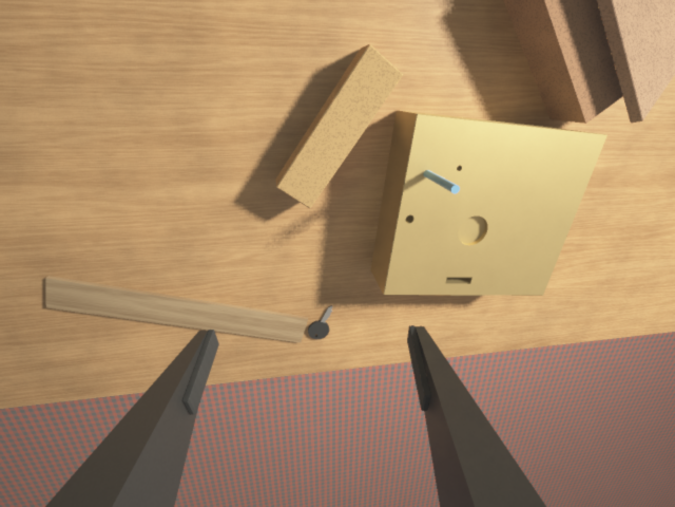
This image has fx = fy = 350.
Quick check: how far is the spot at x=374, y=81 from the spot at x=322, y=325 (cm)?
23.6 cm.

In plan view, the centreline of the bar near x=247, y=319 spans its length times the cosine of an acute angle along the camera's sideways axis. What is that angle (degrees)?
17 deg.

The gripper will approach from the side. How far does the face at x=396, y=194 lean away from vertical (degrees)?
0 deg.

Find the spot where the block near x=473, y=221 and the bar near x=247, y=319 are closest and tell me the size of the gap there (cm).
8.2 cm.

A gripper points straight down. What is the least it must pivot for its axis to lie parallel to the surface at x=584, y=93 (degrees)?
90 deg.

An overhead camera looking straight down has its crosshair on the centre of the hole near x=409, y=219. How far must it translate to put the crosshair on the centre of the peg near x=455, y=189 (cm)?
3.8 cm.

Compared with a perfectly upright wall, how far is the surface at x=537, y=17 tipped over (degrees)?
0 deg.

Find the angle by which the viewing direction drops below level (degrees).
63 deg.

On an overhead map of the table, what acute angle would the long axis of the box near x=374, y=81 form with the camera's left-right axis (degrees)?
54 deg.

